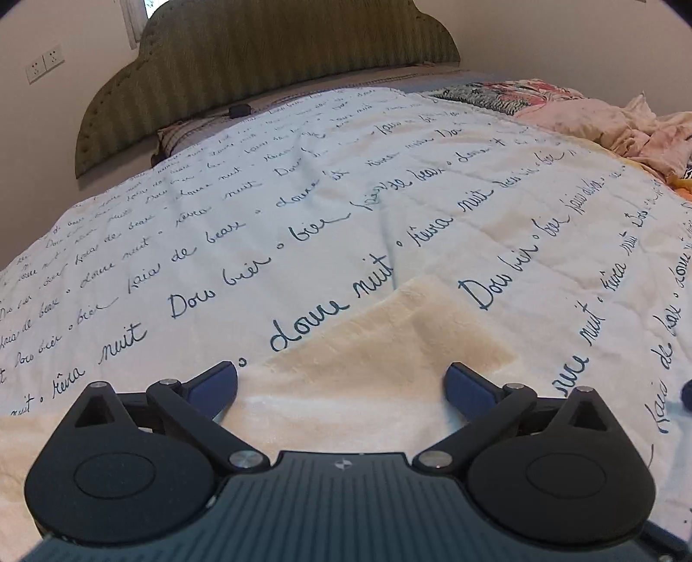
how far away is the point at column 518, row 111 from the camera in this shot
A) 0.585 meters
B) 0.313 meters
A) 0.585 meters
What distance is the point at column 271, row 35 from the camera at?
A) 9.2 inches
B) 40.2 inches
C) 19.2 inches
B) 40.2 inches
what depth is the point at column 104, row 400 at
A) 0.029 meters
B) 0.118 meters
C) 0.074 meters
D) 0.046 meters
C) 0.074 meters
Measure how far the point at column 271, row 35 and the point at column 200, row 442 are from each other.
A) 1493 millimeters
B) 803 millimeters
A) 1493 millimeters
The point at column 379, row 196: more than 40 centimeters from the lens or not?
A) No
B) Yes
A) No
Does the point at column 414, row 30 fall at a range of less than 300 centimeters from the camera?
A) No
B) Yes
B) Yes
